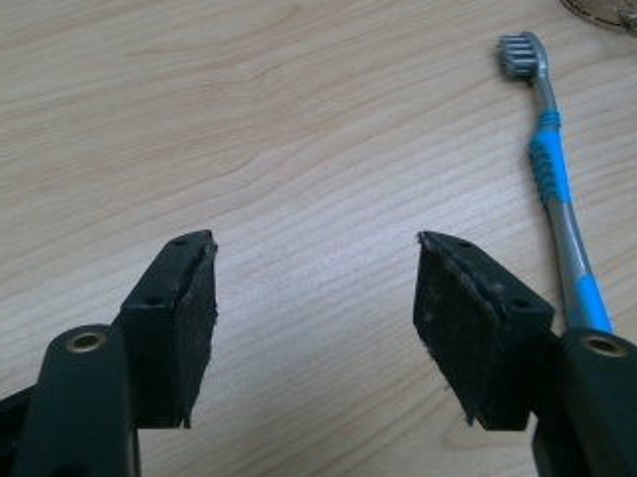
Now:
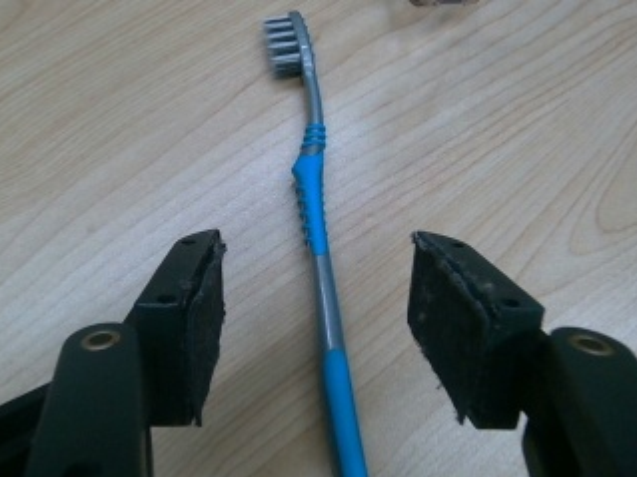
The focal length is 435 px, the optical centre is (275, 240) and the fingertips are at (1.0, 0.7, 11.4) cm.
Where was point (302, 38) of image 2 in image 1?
[537, 49]
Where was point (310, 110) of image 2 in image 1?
[544, 102]
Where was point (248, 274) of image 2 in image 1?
[488, 216]
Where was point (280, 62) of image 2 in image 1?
[518, 64]
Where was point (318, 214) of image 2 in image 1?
[562, 172]
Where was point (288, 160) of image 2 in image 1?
[521, 138]
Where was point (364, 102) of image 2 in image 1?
[586, 107]
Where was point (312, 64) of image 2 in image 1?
[546, 68]
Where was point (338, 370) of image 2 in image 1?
[591, 292]
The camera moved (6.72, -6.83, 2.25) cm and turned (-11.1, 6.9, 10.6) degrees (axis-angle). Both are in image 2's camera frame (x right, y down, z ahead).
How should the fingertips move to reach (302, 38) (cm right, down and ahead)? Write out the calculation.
In image 1: (537, 49)
Lens distortion: small
Corrected for the turn = (537, 49) rotated by (11.1, -6.9, -10.6) degrees = (448, -91)
Shift in x = 448 − 302 = 146 px
Pixels from centre = 448 − 275 = 173 px
Depth = (focal length × move right − pixels from centre × move ahead) / shift = (435 × 6.72 − 173 × 2.25) / 146 = (2923.2 − 389.25) / 146 = 2533.95 / 146 = 17.4 cm
Right of the camera = (x − centre x) × depth / focal length = (302 − 275) × 17.4 / 435 = 1.1 cm
Down from the camera = (y − centre y) × depth / focal length = (38 − 240) × 17.4 / 435 = -8.1 cm
Offset = (right, down, depth) − fingertips = (1.1, -8.1, 17.4) − (1.0, 0.7, 11.4) = (0.1, -8.8, 6.0) cm
Between the fingers? no
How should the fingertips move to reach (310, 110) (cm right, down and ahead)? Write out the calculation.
In image 1: (544, 102)
Lens distortion: small
Corrected for the turn = (544, 102) rotated by (11.1, -6.9, -10.6) degrees = (460, -31)
Shift in x = 460 − 310 = 150 px
Pixels from centre = 460 − 275 = 185 px
Depth = (focal length × move right − pixels from centre × move ahead) / shift = (435 × 6.72 − 185 × 2.25) / 150 = (2923.2 − 416.25) / 150 = 2506.95 / 150 = 16.7 cm
Right of the camera = (x − centre x) × depth / focal length = (310 − 275) × 16.7 / 435 = 1.3 cm
Down from the camera = (y − centre y) × depth / focal length = (110 − 240) × 16.7 / 435 = -5.0 cm
Offset = (right, down, depth) − fingertips = (1.3, -5.0, 16.7) − (1.0, 0.7, 11.4) = (0.3, -5.7, 5.3) cm
Between the fingers? no
